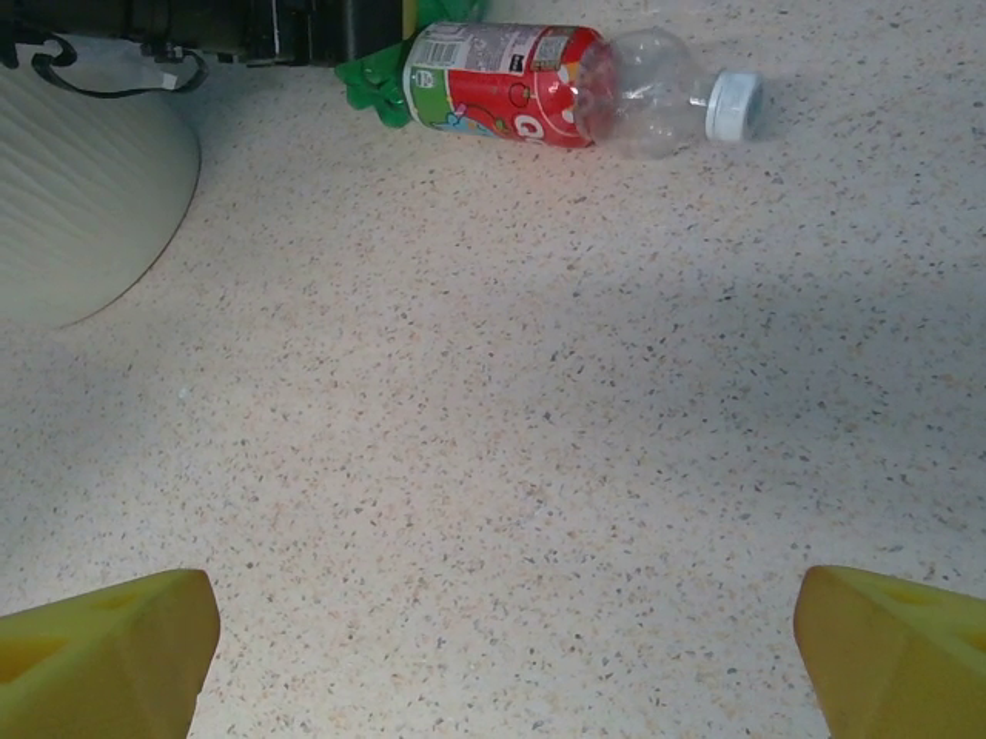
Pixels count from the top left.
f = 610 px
<question>If the gripper has to reach the green-and-red label, which way should it move vertically in the image, up or down?</question>
<answer>Up</answer>
<question>Is the straight-line separation between the bottle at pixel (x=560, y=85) and the gripper's fingertips more than 5.1 inches?</question>
<answer>Yes</answer>
<question>Is the gripper to the right or left of the green-and-red label in the image?</question>
<answer>Right</answer>
